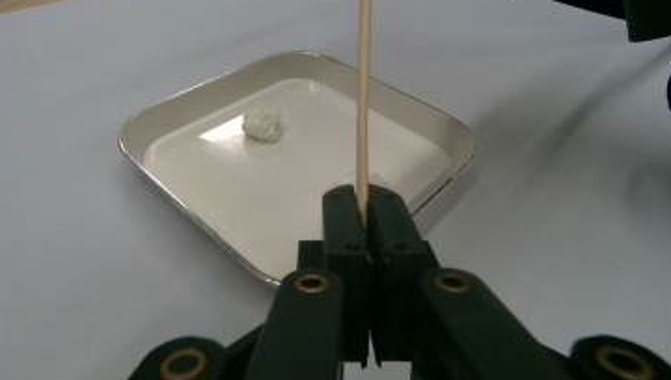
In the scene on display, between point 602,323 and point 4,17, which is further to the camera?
point 4,17

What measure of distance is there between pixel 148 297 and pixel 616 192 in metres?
0.25

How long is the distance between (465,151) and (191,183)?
0.15m

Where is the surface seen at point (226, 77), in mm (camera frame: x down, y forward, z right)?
(-70, 249, -68)

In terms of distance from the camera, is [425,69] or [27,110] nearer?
[27,110]

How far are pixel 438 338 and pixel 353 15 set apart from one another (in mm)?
373

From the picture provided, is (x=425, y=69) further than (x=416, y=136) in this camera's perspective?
Yes

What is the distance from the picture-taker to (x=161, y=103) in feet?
0.73

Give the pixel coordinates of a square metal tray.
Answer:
(192,220)

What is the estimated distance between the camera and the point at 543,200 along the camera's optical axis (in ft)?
0.73

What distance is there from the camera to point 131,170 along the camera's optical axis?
21.0 cm

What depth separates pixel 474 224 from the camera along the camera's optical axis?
0.672 feet

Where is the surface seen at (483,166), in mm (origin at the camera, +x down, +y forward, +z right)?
(-13, 239, 86)

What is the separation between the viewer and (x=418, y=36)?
0.36 metres

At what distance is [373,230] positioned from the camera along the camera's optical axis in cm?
8.7

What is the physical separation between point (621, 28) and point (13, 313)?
0.53 meters

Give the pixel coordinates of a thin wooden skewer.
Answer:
[364,82]

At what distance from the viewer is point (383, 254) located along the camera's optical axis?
0.08 m

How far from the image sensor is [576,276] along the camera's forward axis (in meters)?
0.19
